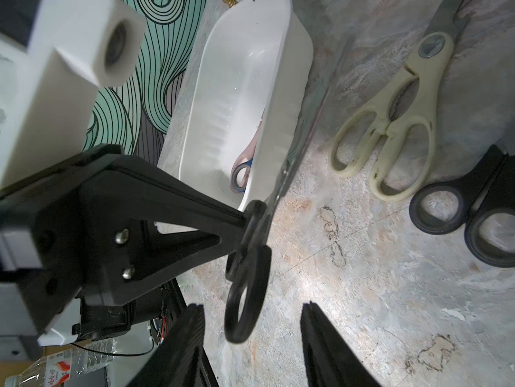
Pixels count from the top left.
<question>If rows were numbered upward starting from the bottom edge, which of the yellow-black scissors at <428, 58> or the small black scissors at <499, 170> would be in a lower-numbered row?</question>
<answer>the small black scissors</answer>
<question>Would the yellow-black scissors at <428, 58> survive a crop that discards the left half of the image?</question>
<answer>yes</answer>
